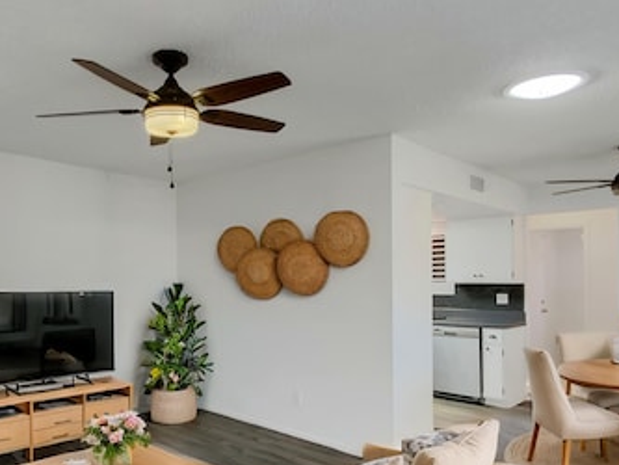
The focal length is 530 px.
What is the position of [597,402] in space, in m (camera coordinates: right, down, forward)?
(2.34, 1.45, 4.71)

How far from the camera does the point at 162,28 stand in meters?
2.45

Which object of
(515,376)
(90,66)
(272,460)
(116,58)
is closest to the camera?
(90,66)

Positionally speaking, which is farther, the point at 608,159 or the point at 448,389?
the point at 448,389

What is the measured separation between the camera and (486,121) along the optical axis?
4.09 metres

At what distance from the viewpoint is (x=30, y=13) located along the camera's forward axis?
2253 millimetres

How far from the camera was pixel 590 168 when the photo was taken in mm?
5814

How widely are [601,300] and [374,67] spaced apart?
5849 mm

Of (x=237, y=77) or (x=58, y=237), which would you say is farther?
(x=58, y=237)

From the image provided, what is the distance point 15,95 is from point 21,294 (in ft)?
5.76

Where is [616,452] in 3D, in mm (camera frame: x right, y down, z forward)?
(2426, 1805, 4535)

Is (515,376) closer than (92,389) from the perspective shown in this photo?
No

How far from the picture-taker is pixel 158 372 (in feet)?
16.5

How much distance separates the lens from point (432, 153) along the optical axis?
485cm

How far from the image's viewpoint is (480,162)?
5.42 metres

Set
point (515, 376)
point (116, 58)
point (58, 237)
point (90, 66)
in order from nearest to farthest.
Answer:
point (90, 66), point (116, 58), point (58, 237), point (515, 376)

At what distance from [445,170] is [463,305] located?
8.62 feet

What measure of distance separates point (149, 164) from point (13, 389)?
2364 mm

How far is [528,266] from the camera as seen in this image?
7336 millimetres

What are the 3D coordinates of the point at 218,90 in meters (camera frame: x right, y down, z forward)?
(-0.43, -0.62, 2.46)

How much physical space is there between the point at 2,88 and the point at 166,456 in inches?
91.6

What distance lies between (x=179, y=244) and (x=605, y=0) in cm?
438

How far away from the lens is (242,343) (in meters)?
5.17
